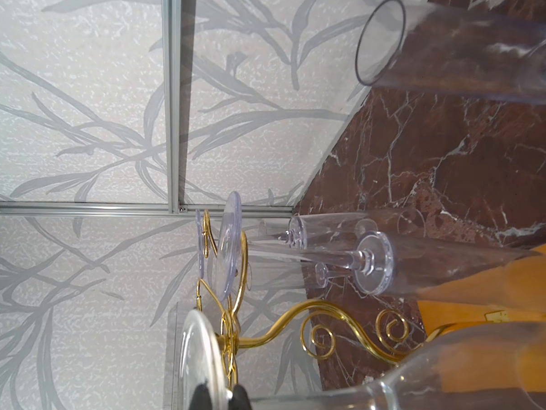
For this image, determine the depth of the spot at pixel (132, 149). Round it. Around 73 cm.
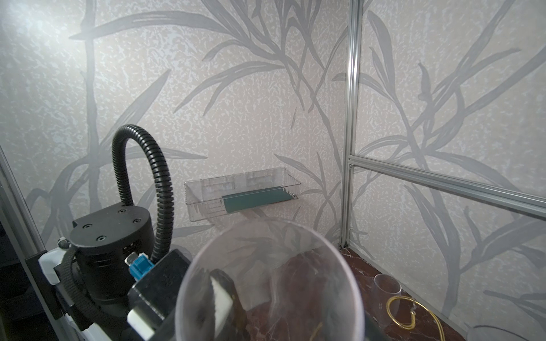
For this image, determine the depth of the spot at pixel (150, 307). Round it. Around 9 cm.
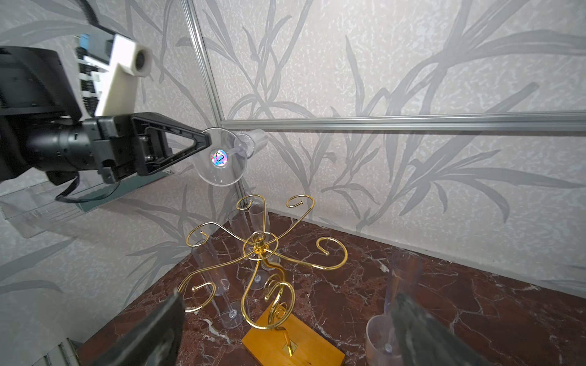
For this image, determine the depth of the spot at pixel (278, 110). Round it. Around 75 cm.
